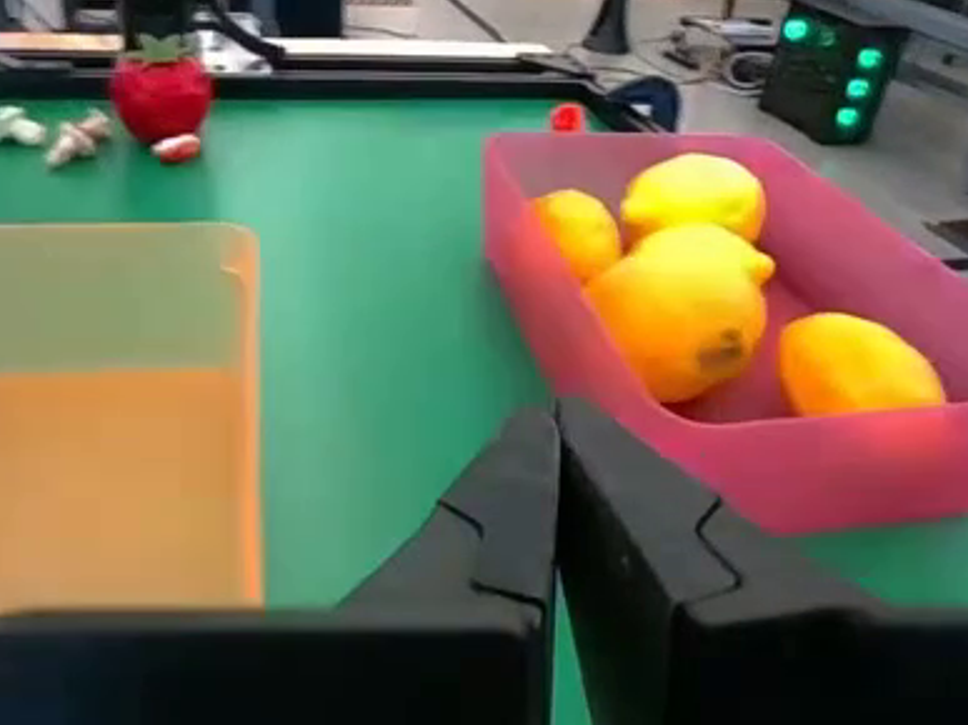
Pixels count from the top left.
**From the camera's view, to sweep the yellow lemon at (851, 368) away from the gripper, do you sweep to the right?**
Yes.

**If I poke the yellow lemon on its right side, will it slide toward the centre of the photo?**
Yes.

